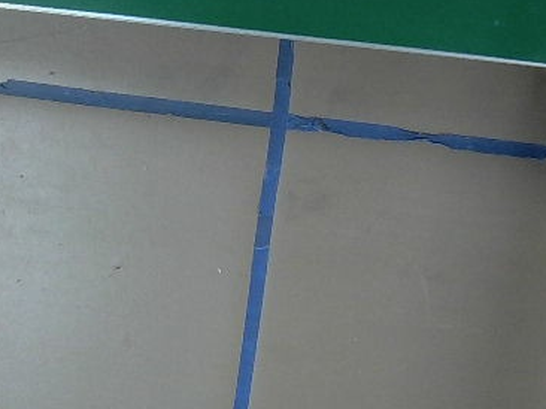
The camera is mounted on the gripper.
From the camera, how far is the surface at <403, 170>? Around 44.4 cm
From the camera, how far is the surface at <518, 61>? Around 35.9 cm
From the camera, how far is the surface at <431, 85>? Around 43.3 cm
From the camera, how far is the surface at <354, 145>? Around 44.1 cm
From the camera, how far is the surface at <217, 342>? Around 46.6 cm
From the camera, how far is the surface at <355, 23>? Around 35.6 cm
